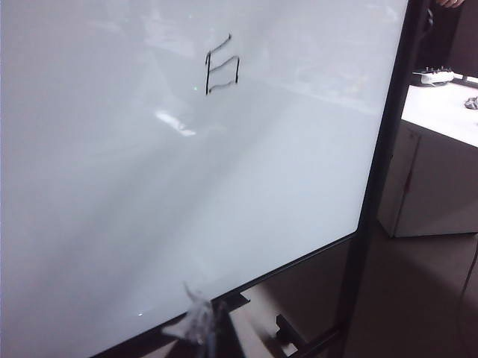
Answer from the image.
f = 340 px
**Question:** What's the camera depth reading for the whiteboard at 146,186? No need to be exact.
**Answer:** 17 in

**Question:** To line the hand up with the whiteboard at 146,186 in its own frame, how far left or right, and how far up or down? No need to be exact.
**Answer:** left 5 in, down 5 in

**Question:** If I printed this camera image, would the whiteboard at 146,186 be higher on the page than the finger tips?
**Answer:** yes

